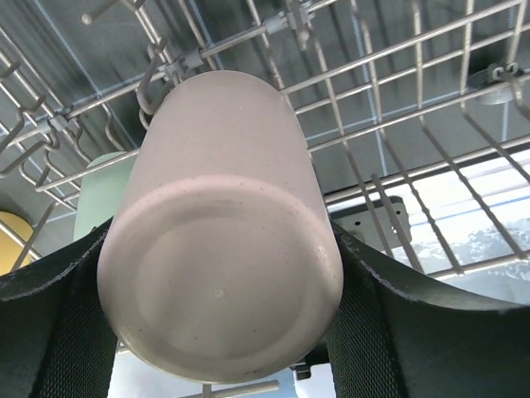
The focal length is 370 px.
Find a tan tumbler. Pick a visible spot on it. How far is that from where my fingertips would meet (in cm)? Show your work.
Where the fingertips would meet: at (223, 218), depth ~ 14.9 cm
Tan tumbler: at (221, 269), depth ~ 9.5 cm
Ahead = object depth - fingertip depth = 9.5 - 14.9 = -5.4 cm
Right of the fingertips ~ 0.1 cm
Down from the fingertips ~ 0.7 cm
Total distance = sqrt(ahead**2 + right**2 + down**2) = sqrt((-5.4)**2 + 0.1**2 + 0.7**2) = 5.4 cm
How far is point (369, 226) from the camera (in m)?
0.391
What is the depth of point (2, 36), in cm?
28.1
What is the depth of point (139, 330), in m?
0.102
